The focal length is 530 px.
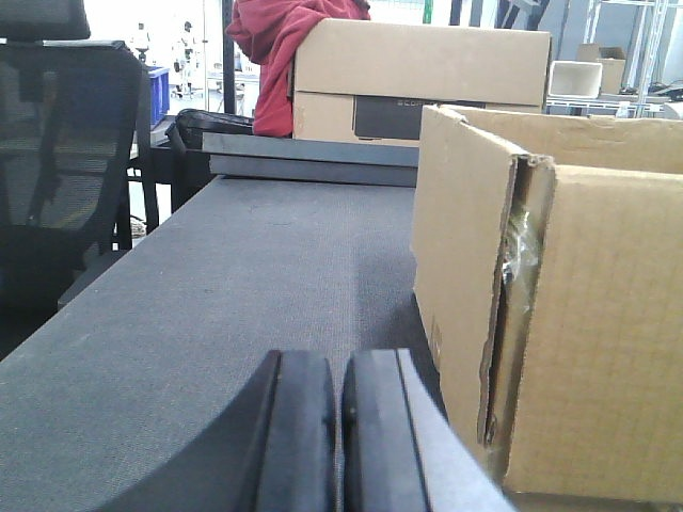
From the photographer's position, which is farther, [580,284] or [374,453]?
[580,284]

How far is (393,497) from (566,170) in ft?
0.587

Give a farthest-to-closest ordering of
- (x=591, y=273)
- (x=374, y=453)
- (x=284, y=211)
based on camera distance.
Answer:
1. (x=284, y=211)
2. (x=591, y=273)
3. (x=374, y=453)

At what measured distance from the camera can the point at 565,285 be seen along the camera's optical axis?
0.219 meters

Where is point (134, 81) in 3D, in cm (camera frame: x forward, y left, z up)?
(103.7, 38.0, 29.4)

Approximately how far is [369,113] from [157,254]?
1.613 ft

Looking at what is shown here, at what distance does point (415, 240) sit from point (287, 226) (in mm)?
269

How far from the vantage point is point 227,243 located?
670 millimetres

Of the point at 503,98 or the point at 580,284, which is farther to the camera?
the point at 503,98

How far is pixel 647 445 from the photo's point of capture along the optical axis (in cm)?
24.2

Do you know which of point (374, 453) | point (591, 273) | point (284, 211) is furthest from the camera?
point (284, 211)

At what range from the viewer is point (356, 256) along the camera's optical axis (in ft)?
2.111

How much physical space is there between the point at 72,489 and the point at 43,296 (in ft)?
2.852

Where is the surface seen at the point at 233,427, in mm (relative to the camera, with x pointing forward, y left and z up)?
(79, 14, -29)

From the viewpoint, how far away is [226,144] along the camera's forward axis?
0.958 meters

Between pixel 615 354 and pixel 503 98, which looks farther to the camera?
pixel 503 98

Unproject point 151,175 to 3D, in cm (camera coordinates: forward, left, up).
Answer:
(137.4, 46.3, 14.7)

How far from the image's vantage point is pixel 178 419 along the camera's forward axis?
347mm

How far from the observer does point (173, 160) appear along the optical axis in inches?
52.64

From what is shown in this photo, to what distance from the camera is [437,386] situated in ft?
1.274

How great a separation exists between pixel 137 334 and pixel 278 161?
57.1 centimetres

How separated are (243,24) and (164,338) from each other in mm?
703

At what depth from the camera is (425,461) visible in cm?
7.1
